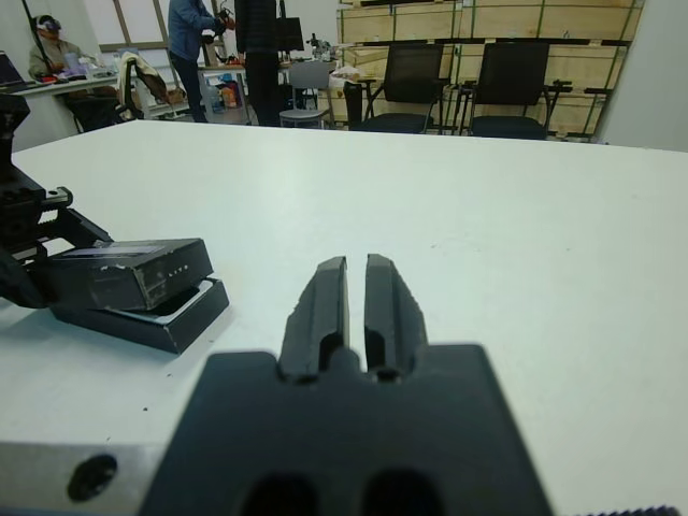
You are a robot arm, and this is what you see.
Distance between pixel column 589, row 152 and pixel column 153, row 115 please
Report lengths in millimeters.

approx. 3430 mm

I want to know how far pixel column 524, row 331 is from the camera. Report lengths in millimeters.

approx. 209 mm

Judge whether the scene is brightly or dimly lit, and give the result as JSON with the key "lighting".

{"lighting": "bright"}

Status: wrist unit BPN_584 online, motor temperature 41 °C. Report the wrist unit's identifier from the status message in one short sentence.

The wrist unit's identifier is BPN_584.

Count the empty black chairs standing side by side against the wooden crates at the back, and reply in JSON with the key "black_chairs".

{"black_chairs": 2}

I'd like to know which is nearer the camera: pixel column 407, row 112 or the box at column 162, row 318.

the box at column 162, row 318

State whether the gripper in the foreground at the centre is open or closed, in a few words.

Closed or nearly closed

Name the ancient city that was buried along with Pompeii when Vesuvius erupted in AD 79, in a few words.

Herculaneum

What is the direct line distance between the box at column 162, row 318 and the lid at column 124, row 272 (millimeters)?

approx. 32 mm

